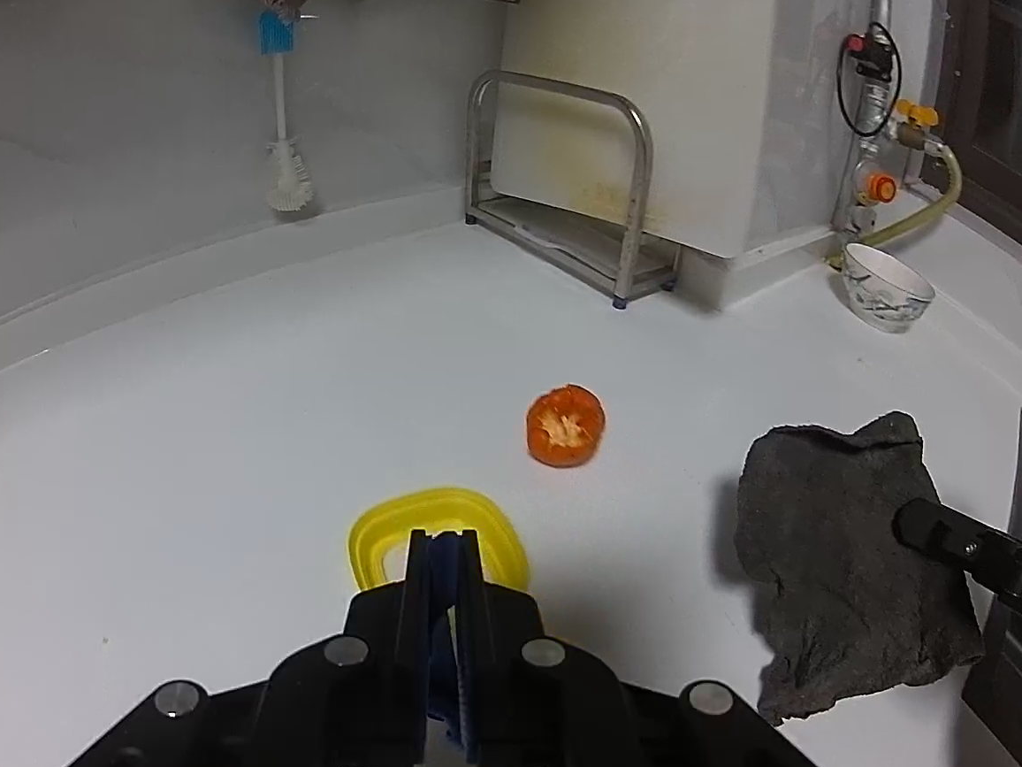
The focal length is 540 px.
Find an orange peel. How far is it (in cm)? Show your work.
Pixel: (563, 427)
Endpoints: (565, 385), (565, 468)
Apparent size = 468 - 385 = 83 px
Physical size ≈ 4.5 cm
Depth = focal length × physical size / apparent size = 540 × 4.5 / 83 = 29.3 cm
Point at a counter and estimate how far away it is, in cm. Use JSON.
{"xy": [177, 436], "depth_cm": 30.5}
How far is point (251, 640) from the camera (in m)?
0.209
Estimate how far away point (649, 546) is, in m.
0.250
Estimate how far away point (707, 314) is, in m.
0.424
